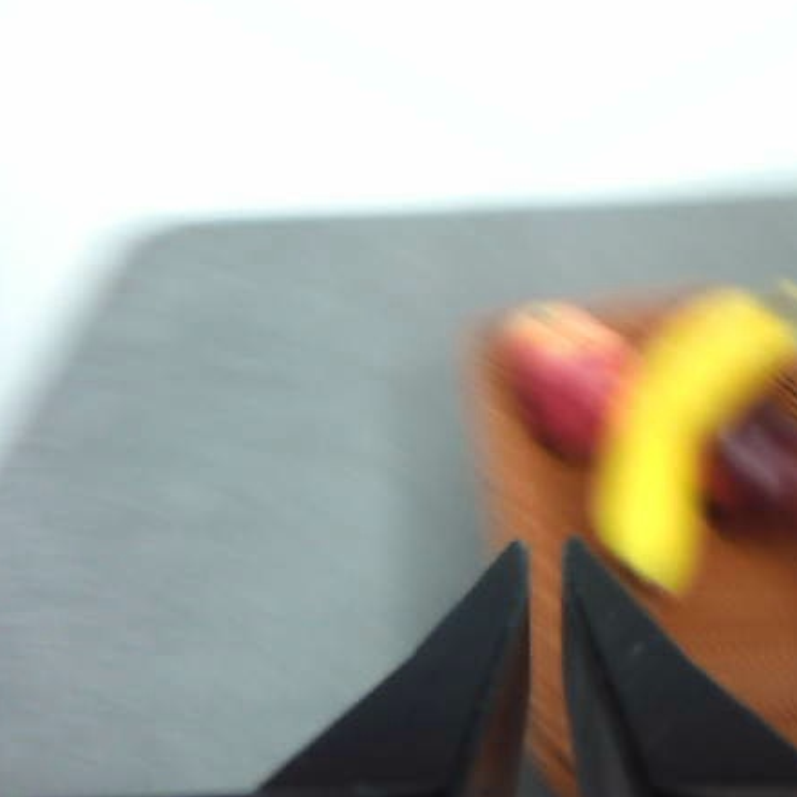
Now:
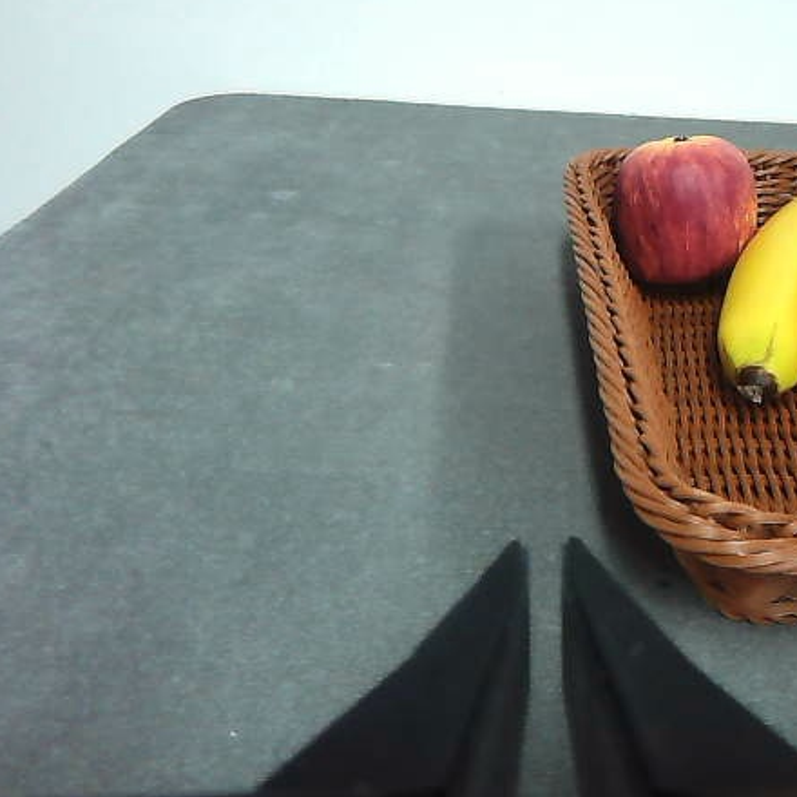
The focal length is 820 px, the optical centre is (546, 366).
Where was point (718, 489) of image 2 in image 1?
hidden
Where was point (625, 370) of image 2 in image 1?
hidden
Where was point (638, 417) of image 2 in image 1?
hidden
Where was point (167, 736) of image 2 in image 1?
out of view
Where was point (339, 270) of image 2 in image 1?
[287, 431]
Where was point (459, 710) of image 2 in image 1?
on the gripper
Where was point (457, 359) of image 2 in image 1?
[392, 523]
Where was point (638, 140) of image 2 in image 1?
[546, 225]
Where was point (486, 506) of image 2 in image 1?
hidden
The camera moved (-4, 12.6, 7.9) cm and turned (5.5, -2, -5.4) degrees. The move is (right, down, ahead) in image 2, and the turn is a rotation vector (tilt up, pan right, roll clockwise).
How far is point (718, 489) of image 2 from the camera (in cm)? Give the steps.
In image 1: hidden, so can't triangulate
Depth ≈ 28.8 cm
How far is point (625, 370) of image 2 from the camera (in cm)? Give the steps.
In image 1: hidden, so can't triangulate
Depth ≈ 26.0 cm
